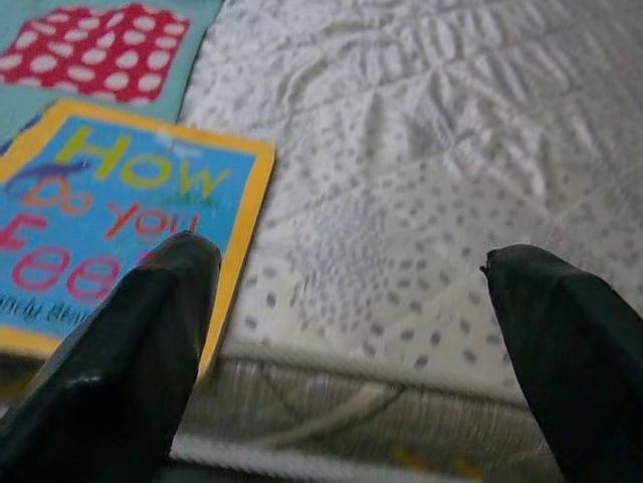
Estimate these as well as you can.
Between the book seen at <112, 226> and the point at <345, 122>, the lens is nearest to the book seen at <112, 226>.
